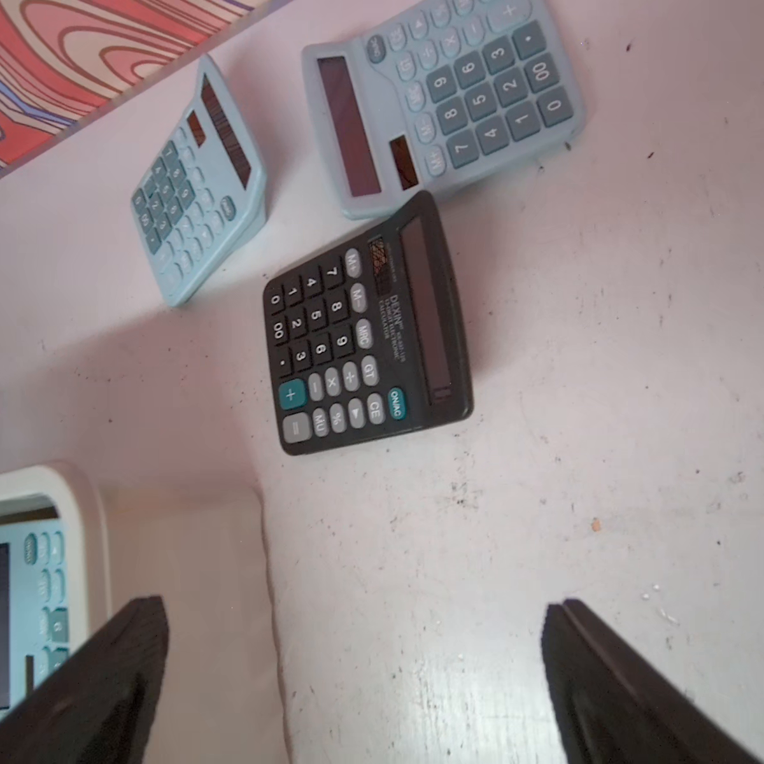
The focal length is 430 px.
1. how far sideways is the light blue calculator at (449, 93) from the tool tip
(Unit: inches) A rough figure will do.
2in right
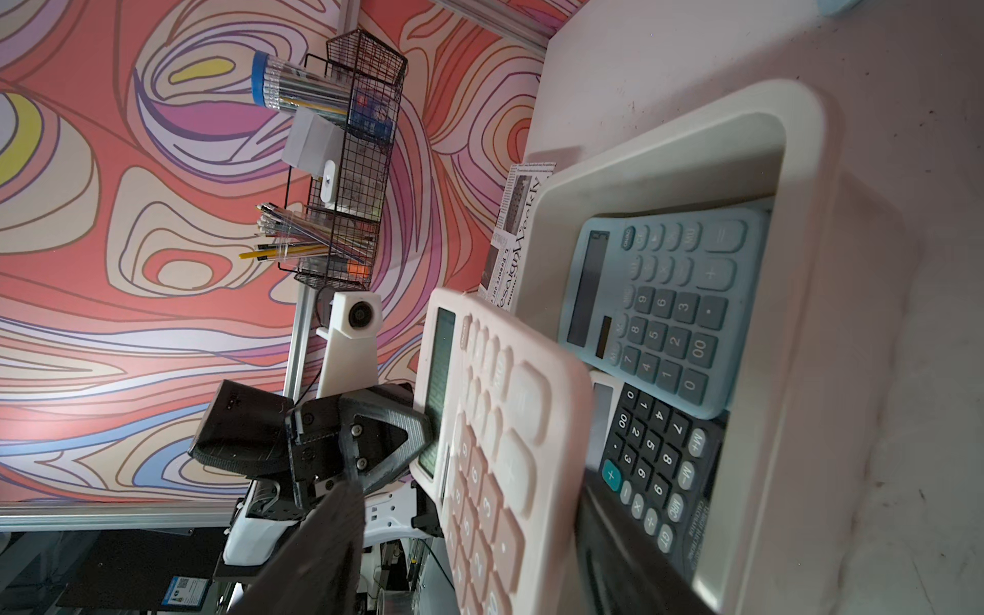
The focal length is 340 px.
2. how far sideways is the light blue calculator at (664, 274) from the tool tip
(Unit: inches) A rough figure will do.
5in right
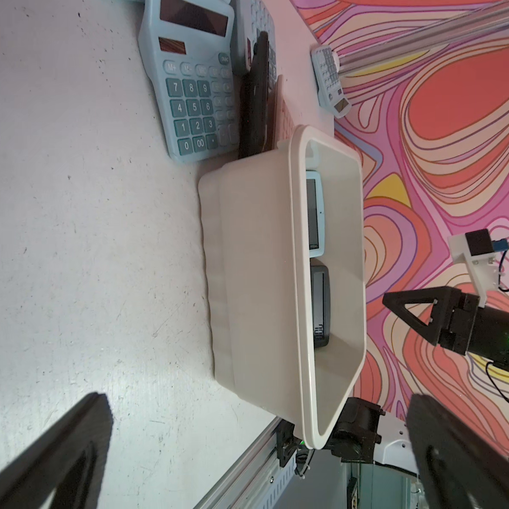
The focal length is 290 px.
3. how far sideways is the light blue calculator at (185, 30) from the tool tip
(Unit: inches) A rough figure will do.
3in left
